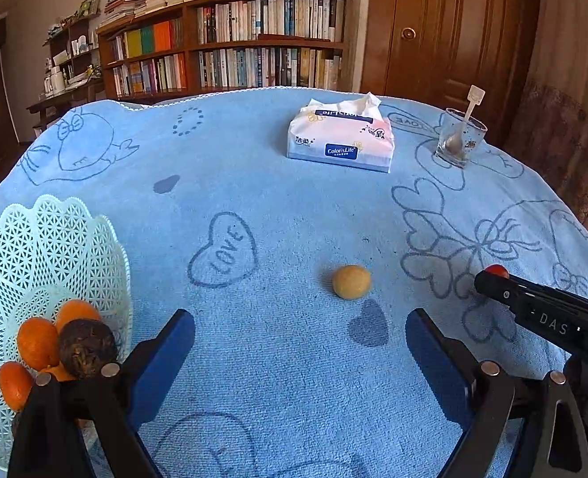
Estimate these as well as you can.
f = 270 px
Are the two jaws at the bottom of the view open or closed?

They are open, with a wide gap between them.

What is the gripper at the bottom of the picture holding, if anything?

It isn't holding anything.

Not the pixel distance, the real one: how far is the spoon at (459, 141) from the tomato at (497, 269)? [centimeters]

Measured in 3D, the distance from the spoon at (459, 141) to the tomato at (497, 269) is 23 centimetres.

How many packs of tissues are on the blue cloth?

There is one pack of tissues.

